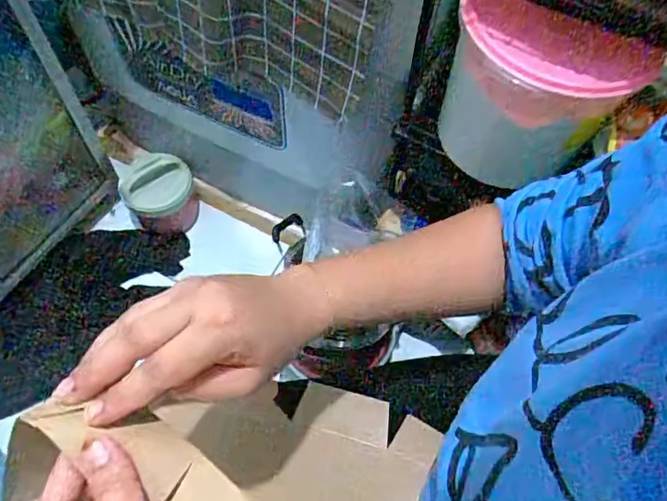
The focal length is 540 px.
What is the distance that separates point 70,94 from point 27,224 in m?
0.266

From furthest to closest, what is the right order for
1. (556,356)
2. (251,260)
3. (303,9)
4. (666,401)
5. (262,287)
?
1. (251,260)
2. (303,9)
3. (262,287)
4. (556,356)
5. (666,401)

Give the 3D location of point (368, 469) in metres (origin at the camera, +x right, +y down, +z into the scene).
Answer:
(0.030, 0.192, 0.473)

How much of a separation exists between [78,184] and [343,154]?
0.565m

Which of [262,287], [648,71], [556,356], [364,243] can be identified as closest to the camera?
[556,356]

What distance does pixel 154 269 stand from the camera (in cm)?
115.4

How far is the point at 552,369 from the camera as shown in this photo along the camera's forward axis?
298mm

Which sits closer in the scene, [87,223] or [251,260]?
[87,223]

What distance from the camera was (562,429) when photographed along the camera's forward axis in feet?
0.917

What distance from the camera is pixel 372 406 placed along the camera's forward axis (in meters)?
0.484

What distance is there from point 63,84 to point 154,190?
0.259m

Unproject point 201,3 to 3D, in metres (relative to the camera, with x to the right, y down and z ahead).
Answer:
(-0.175, -0.327, 0.717)

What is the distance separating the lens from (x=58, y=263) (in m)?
1.083

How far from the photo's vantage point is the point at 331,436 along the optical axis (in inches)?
19.13

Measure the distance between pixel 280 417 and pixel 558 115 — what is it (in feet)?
1.364

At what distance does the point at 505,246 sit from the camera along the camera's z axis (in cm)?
41.3

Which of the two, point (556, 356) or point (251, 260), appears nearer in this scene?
point (556, 356)

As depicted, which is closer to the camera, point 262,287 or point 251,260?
point 262,287

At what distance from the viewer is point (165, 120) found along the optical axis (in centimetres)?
105.5

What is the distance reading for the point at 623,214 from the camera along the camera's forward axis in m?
0.294

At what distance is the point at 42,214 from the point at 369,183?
25.67 inches

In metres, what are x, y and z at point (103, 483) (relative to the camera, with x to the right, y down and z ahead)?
(-0.111, 0.112, 0.261)

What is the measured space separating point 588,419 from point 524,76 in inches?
13.89
